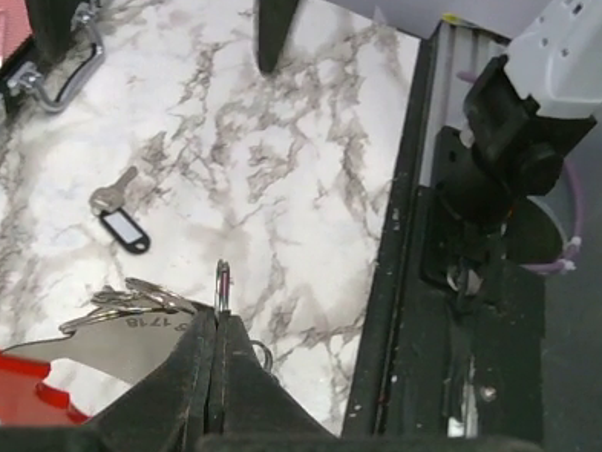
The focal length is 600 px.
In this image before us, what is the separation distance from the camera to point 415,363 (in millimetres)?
460

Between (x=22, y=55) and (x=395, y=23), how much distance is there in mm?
480

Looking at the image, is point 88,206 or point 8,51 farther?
point 8,51

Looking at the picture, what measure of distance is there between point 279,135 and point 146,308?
1.338 ft

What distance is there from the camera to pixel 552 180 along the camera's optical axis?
48.3 cm

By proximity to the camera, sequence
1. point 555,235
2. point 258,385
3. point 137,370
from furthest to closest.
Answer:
point 555,235, point 137,370, point 258,385

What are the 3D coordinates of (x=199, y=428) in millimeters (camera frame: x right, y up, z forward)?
(-14, -28, 80)

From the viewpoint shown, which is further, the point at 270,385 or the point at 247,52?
the point at 247,52

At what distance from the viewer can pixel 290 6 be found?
0.160m

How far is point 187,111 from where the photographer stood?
0.540 metres

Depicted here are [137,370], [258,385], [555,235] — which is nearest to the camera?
[258,385]

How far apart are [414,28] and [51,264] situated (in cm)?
56.2

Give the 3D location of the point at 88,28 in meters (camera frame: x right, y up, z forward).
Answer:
(-0.191, 0.177, 0.527)

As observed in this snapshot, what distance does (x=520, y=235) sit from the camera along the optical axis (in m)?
0.583

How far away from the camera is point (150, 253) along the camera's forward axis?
0.440 m

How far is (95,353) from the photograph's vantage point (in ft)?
0.594

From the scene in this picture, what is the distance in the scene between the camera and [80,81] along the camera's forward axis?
51.2cm

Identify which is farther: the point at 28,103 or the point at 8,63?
the point at 28,103

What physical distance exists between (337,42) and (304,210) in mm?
251

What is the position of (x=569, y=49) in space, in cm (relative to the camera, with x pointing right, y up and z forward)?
(17.4, 11.5, 41.4)

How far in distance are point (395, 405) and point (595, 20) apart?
0.929ft

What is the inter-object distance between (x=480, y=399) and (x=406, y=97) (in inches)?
13.10

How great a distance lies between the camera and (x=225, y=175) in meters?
0.508
